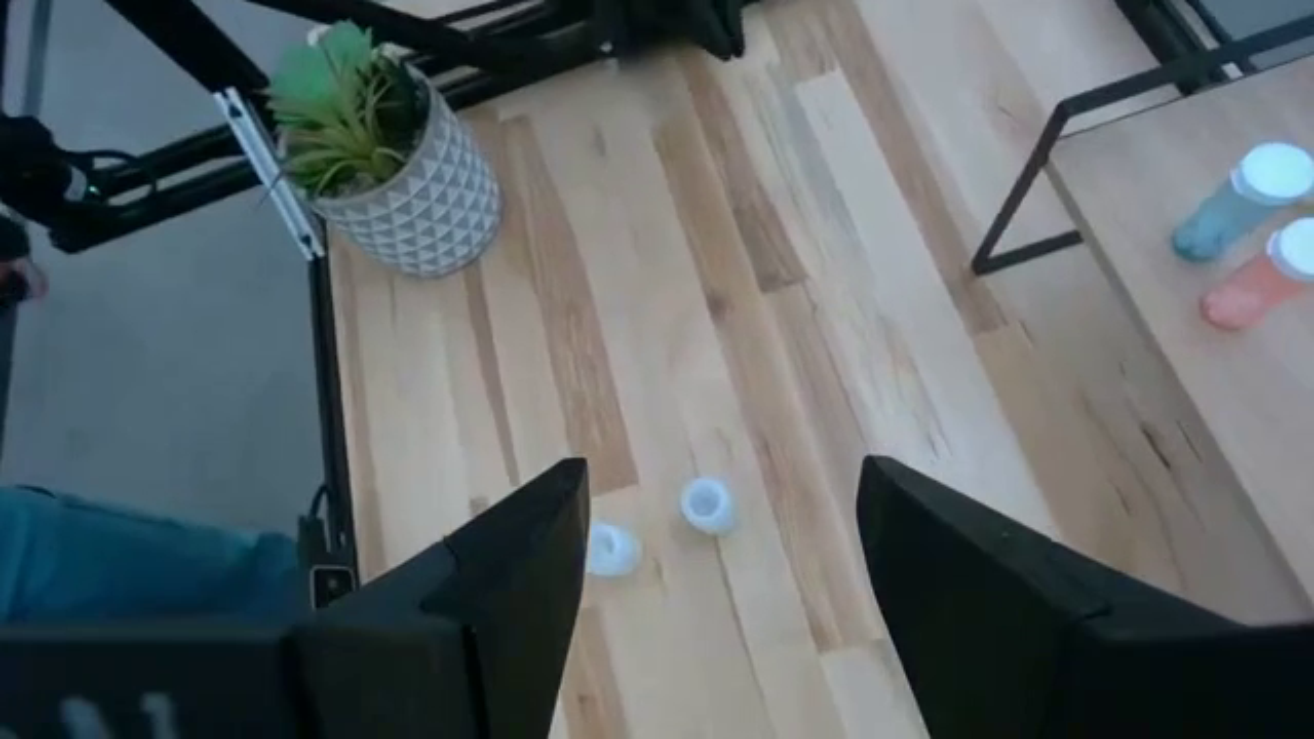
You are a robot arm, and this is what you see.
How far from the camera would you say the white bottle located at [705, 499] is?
That's 445 mm.
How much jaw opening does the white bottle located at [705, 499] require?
35 mm
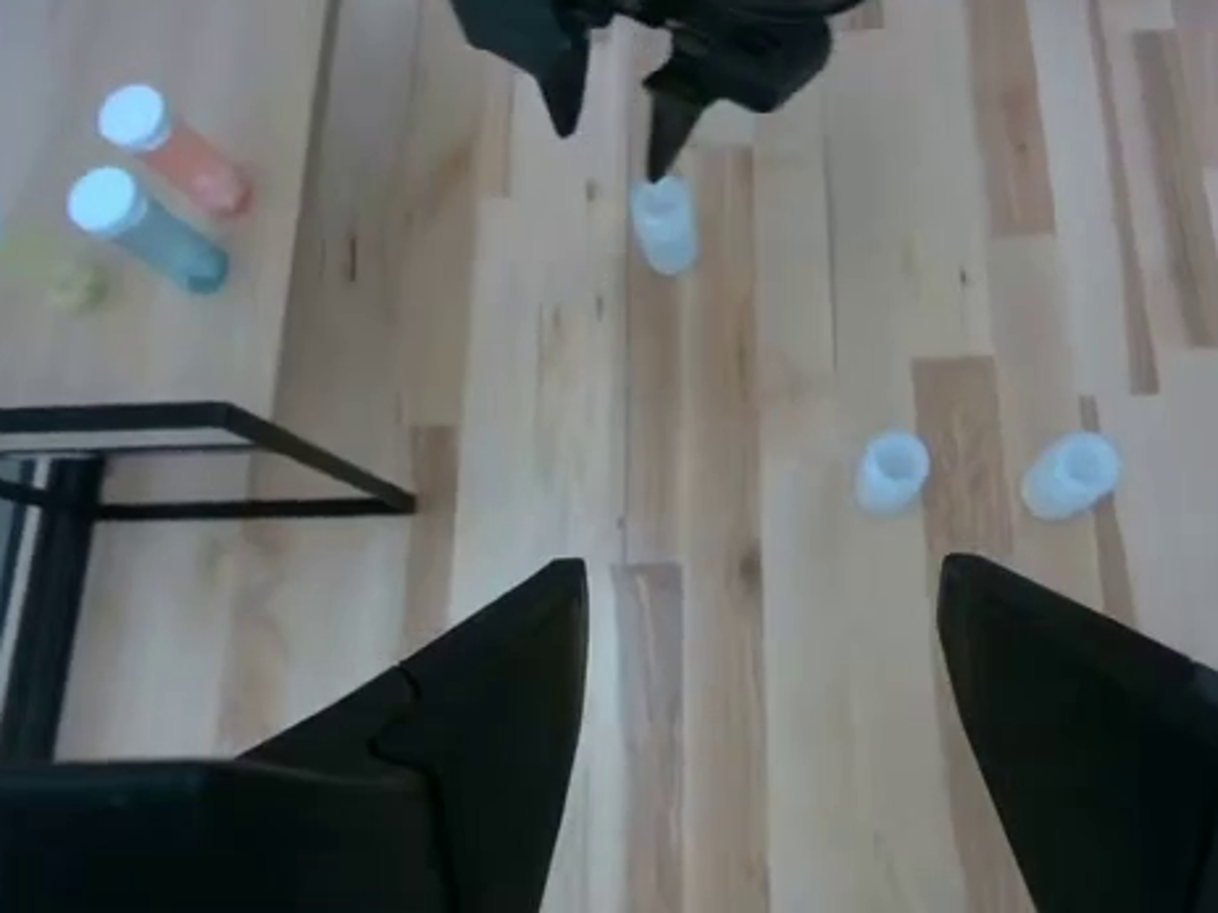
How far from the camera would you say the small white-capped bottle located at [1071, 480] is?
That's 406 mm.
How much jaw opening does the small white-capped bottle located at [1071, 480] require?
37 mm
